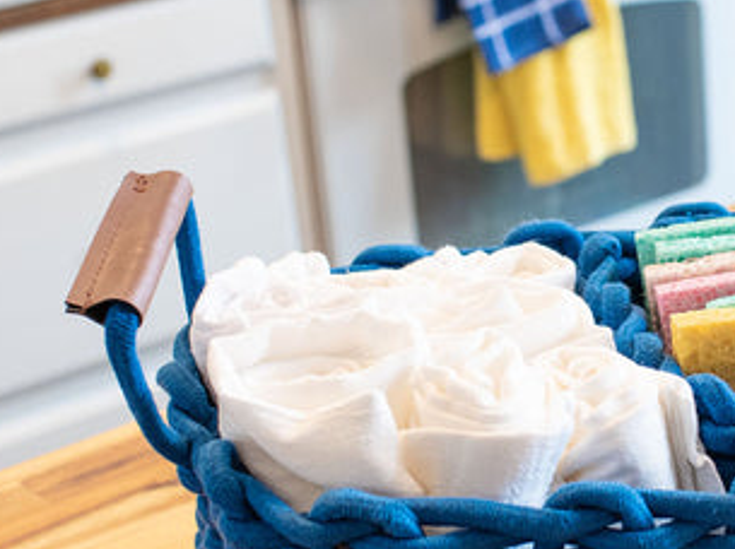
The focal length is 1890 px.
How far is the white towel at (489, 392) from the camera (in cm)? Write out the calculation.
Opposite edges: (216, 418), (693, 392)
True size ≈ 18.1 cm
Size in the image = sqrt((693 - 216)^2 + (418 - 392)^2) = 478 px
Depth = focal length * true size / size in the image = 1890 * 18.1 / 478 = 71.6 cm
